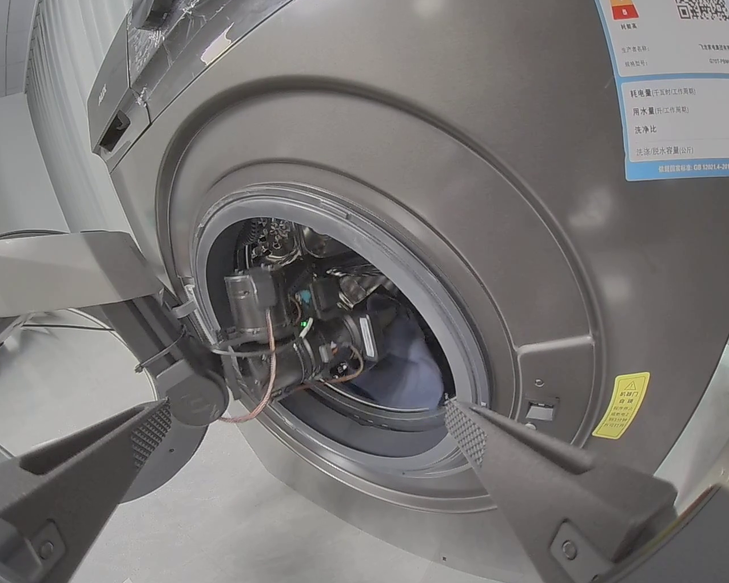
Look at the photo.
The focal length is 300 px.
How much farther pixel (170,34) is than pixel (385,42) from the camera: 2.6cm.
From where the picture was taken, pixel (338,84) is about 12.3cm away.
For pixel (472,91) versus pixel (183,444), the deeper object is pixel (183,444).
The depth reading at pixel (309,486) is 50.4cm.
